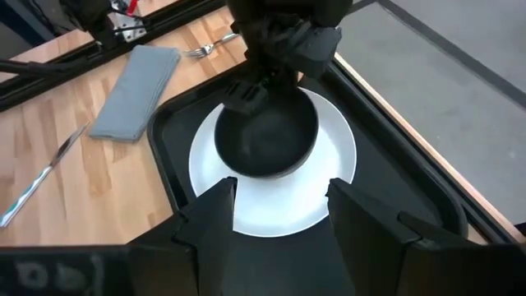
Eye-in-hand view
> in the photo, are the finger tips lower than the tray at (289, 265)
no
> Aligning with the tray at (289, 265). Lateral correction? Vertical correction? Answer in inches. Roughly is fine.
right by 1; down by 9
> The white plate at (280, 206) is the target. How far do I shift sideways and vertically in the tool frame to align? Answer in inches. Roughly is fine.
right by 1; down by 7
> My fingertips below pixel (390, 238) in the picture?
no
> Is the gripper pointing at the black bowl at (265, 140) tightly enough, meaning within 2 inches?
no
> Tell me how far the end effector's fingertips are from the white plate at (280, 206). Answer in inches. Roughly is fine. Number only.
12
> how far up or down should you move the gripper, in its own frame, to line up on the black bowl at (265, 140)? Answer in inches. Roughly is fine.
down by 3
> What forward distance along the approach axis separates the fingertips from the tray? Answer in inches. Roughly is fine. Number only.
7
